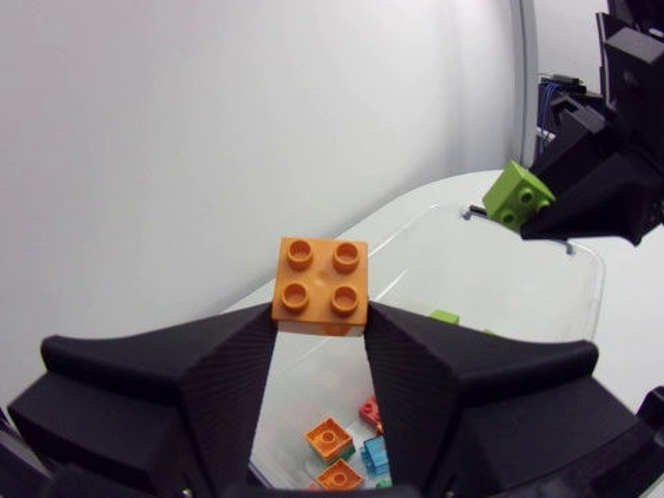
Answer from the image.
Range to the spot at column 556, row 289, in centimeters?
23.6 cm.
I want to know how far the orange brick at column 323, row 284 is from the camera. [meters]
0.104 m.
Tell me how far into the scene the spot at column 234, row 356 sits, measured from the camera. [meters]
0.063 m.
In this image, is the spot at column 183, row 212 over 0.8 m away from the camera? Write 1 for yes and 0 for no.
0
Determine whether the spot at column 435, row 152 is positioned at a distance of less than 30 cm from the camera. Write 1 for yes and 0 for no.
0
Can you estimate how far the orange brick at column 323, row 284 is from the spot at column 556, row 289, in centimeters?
25.1 cm.
